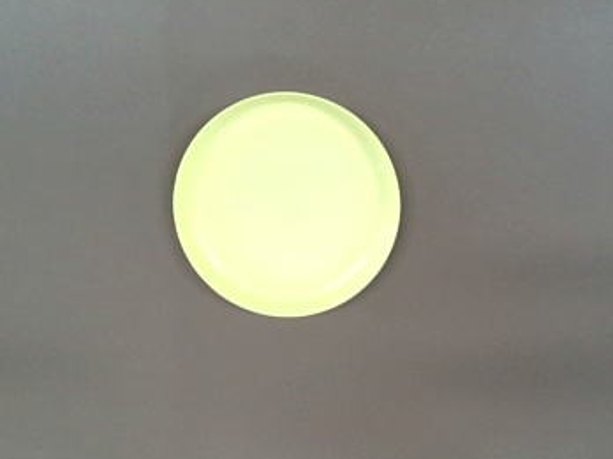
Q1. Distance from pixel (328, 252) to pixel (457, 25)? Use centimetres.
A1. Roughly 20.5 centimetres in a straight line.

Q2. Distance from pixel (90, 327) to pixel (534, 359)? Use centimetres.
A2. Roughly 39.7 centimetres in a straight line.

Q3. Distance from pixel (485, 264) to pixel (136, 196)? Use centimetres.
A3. Roughly 30.0 centimetres in a straight line.

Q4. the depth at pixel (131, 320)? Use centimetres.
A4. About 59.8 centimetres from the camera.

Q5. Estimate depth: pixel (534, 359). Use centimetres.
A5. Somewhere near 59.9 centimetres.

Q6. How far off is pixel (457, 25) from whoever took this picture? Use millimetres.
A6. Roughly 546 millimetres from the viewpoint.

